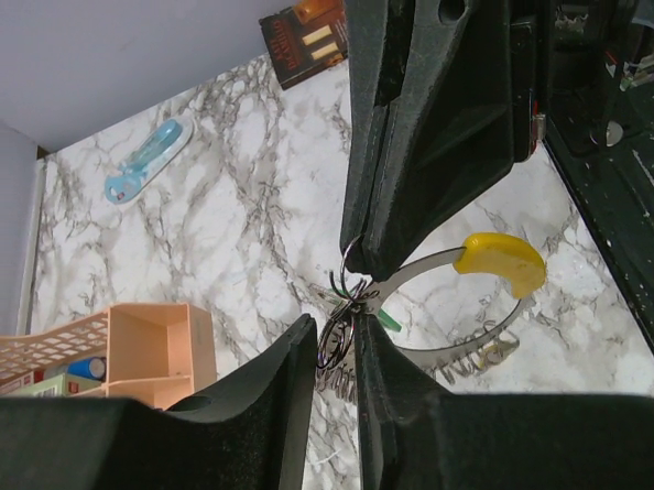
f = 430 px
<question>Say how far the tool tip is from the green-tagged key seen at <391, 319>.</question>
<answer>29 cm.</answer>
